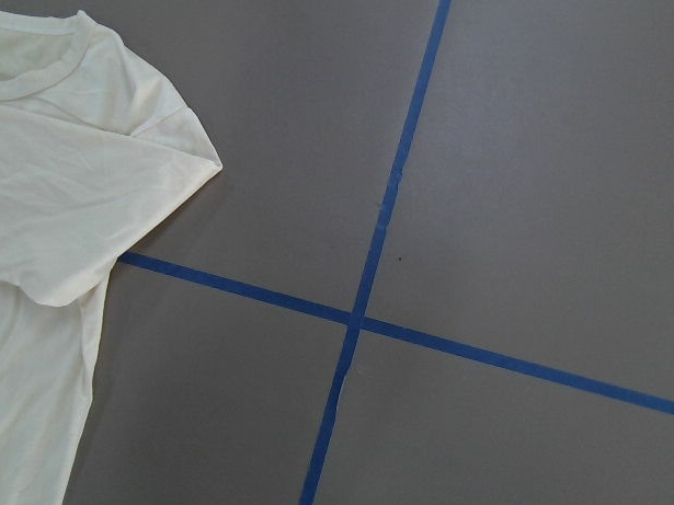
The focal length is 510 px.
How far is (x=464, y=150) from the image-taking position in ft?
1.39

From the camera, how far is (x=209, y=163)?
0.41 metres

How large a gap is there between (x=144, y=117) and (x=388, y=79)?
0.684 ft

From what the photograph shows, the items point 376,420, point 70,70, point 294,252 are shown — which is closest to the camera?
point 376,420

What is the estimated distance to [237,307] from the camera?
15.51 inches

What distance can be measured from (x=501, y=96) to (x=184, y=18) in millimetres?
285

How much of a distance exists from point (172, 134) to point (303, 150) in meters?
0.11

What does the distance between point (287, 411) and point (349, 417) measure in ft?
0.15

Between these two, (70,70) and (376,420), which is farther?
(70,70)

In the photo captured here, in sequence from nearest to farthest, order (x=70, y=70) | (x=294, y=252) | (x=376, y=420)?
(x=376, y=420), (x=294, y=252), (x=70, y=70)

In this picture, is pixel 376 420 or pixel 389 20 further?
pixel 389 20

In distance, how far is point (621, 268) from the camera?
0.41 m

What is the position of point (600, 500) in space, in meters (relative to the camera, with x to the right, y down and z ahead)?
(0.193, 0.182, 0.368)

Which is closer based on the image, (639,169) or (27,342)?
(27,342)

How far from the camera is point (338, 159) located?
42.1cm

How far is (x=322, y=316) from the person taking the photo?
0.39 metres

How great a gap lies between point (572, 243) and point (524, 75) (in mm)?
153

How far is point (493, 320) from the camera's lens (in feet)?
1.29

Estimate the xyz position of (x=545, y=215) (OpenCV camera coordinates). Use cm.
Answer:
(17.0, -3.1, 41.3)

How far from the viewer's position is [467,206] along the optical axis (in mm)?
414

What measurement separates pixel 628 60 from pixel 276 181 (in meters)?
0.33

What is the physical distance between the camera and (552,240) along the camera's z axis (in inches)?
16.09

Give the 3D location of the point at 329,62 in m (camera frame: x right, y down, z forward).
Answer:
(-0.007, -0.164, 0.440)
